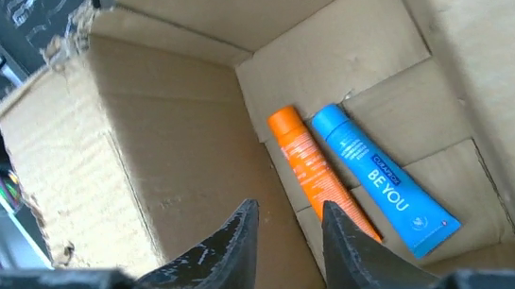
the orange plastic tube @ column 321, row 185 left-right offset relative to the gripper: 1 inch to the right
the blue tube @ column 421, row 223 fingertip range: 7 inches
the orange plastic tube @ column 321, row 185 along-axis offset from the fingertips: 5 inches
